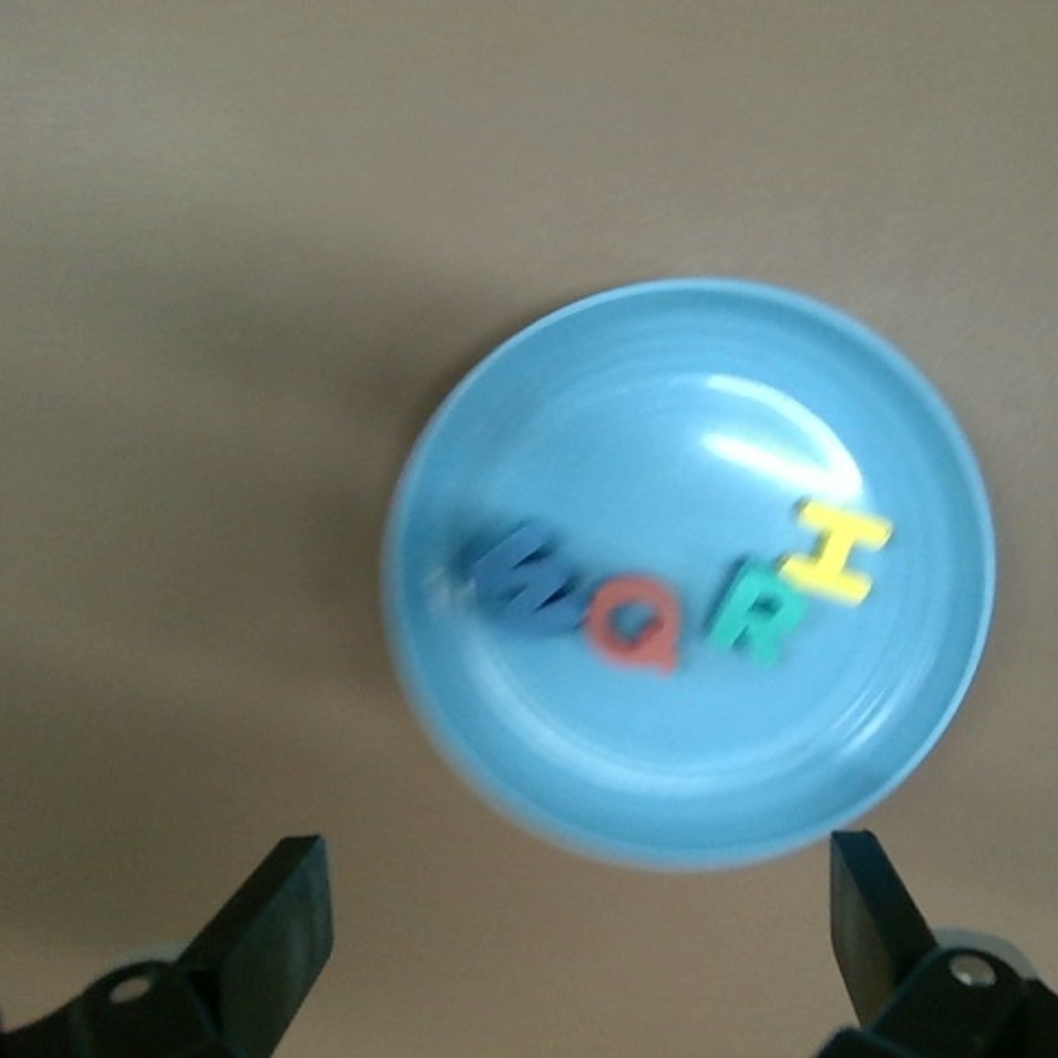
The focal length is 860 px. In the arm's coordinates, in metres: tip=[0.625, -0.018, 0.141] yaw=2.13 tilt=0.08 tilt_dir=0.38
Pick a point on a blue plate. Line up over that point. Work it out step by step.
Blue plate: pixel (660, 424)
Going straight down, the gripper lands at: (608, 628)
Offset right in the image ≈ 0.019 m
Offset up in the image ≈ 0.070 m
Image right, in the arm's axes = (cos(yaw), sin(yaw)) = (cos(2.13), sin(2.13)) = (-0.531, 0.848)
Image up, in the arm's axes = (-sin(yaw), cos(yaw)) = (-0.848, -0.531)
Move = offset right · image right + offset up · image up = 0.019 · (-0.531, 0.848) + 0.070 · (-0.848, -0.531) = (-0.069, -0.021) m
Target = tip + move = (0.625, -0.018) + (-0.069, -0.021) = (0.556, -0.039) m
Distance to move = √((-0.069)² + (-0.021)²) = 0.072 m
Already lined up (within 0.02 m)? 0.072 ≥ 0.02, so no
